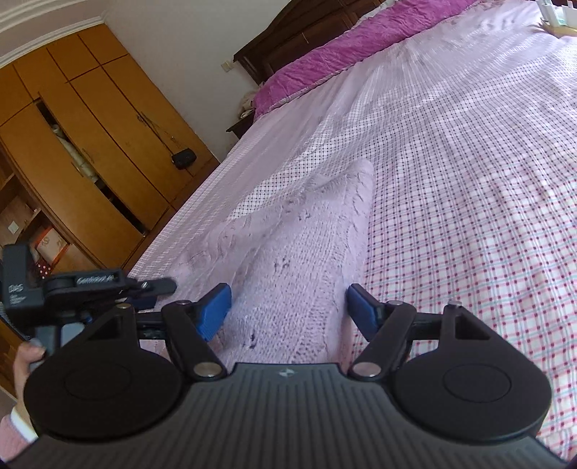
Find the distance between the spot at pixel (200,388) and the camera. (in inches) 1.9 inches
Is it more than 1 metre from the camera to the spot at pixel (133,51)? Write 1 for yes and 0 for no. 1
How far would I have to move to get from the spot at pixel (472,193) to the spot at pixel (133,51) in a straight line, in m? 3.088 metres
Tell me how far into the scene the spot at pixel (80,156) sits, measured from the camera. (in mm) 1576 millimetres
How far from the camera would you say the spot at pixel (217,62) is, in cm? 199.9 centimetres
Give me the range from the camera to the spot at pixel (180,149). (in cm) 239.1 centimetres
